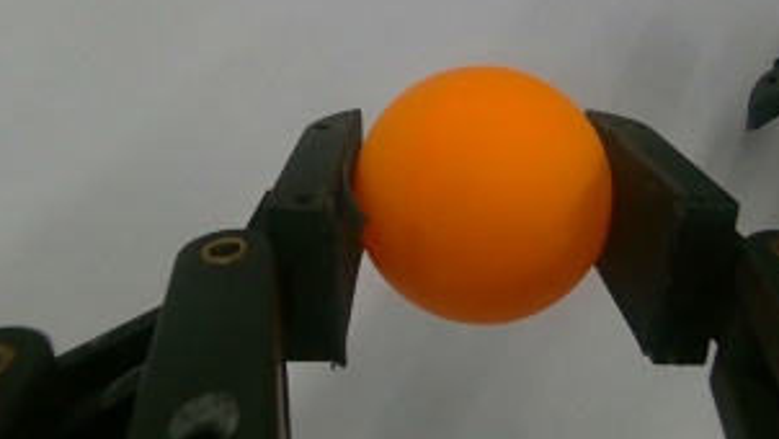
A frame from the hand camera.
Q1. Give me the width of the orange ball seen at 481,171, please. Answer in inches. Tell me briefly.
A1. The span of the orange ball seen at 481,171 from edge to edge is 1.6in.

